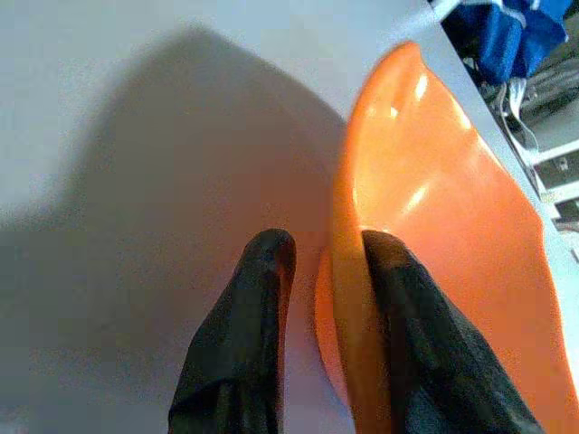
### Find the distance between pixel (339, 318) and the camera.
0.074 metres

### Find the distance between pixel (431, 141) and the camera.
0.180 metres

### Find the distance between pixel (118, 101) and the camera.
0.111 metres

